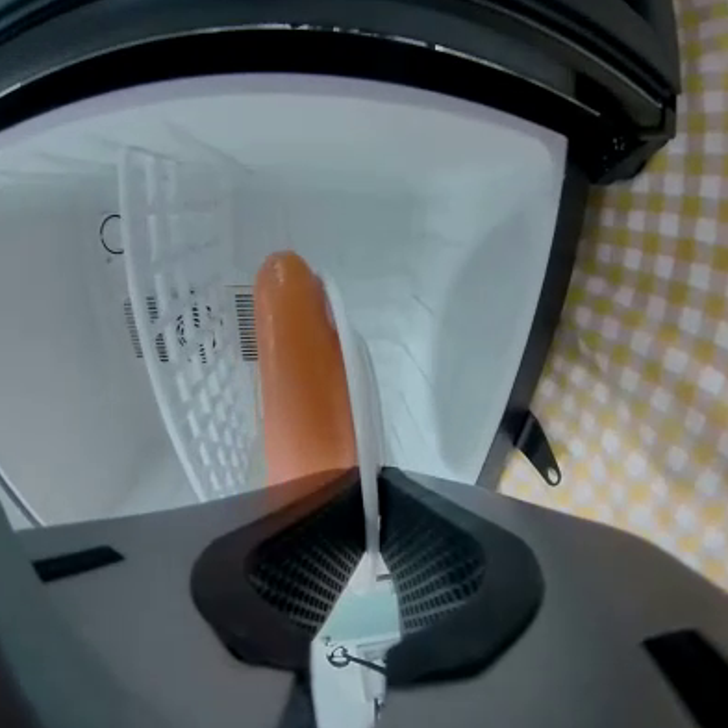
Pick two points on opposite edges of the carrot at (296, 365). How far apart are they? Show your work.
Physical size ≈ 3.3 cm
Opposite edges: (260, 370), (342, 359)
Apparent size = √((342 − 260)² + (370 − 359)²) = 83 px
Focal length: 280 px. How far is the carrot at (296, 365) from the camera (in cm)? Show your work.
Distance from the camera = focal length × physical size ÷ apparent size = 280 × 3.3 ÷ 83 = 11.1 cm
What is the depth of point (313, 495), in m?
0.078
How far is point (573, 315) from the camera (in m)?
0.144
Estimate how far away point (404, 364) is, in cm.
31.9
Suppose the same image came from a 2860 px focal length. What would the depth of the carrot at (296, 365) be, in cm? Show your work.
Distance from the camera = focal length × physical size ÷ apparent size = 2860 × 3.3 ÷ 83 = 113.7 cm
